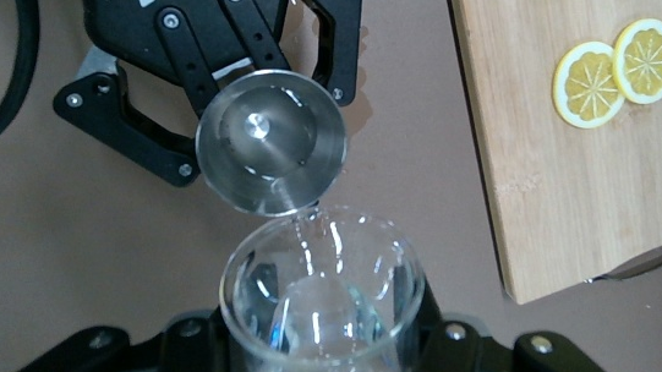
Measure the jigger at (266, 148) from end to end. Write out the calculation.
Actual size ~ 4.5 cm
Edges: (227, 201), (316, 82)
Apparent size = sqrt((316 - 227)**2 + (201 - 82)**2) = 149 px
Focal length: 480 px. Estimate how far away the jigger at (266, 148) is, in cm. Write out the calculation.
Depth = focal length * actual size / apparent size = 480 * 4.5 / 149 = 14.5 cm
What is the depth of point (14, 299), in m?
0.28
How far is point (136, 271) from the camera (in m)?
0.29
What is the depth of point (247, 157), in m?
0.15
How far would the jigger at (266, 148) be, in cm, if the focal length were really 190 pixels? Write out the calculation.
Depth = focal length * actual size / apparent size = 190 * 4.5 / 149 = 5.7 cm
